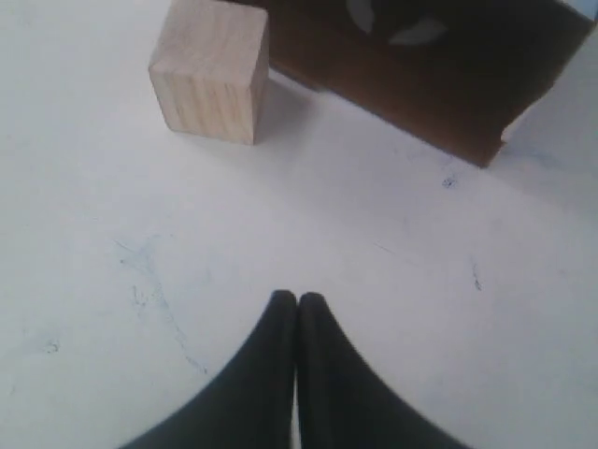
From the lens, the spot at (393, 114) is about 33 cm away.
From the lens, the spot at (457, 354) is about 27 cm away.
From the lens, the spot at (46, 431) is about 24 cm away.
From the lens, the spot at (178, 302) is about 27 cm away.
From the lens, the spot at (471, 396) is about 26 cm away.
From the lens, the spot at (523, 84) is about 26 cm away.
